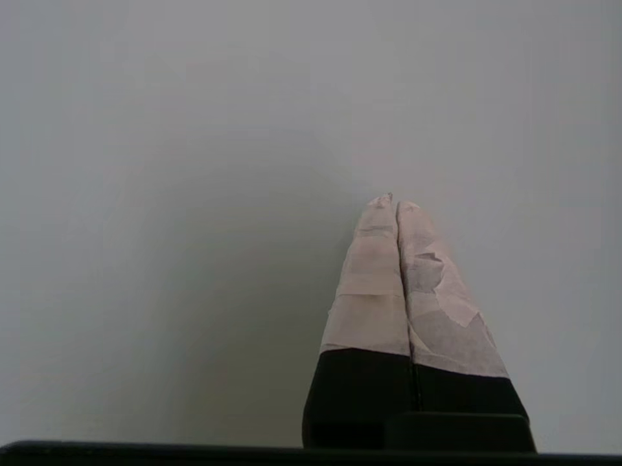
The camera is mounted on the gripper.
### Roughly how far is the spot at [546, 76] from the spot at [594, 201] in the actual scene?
approximately 93 mm

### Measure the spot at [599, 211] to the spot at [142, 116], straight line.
approximately 306 mm

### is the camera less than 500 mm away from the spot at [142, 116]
yes

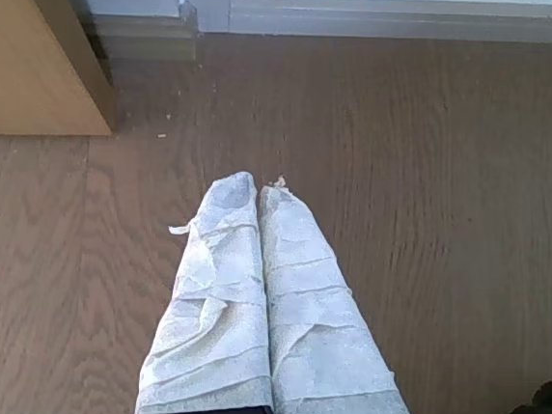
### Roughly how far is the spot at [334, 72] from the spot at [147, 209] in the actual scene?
approximately 253 mm

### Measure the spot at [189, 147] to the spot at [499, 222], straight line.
approximately 337 mm

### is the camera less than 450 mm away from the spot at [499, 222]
no

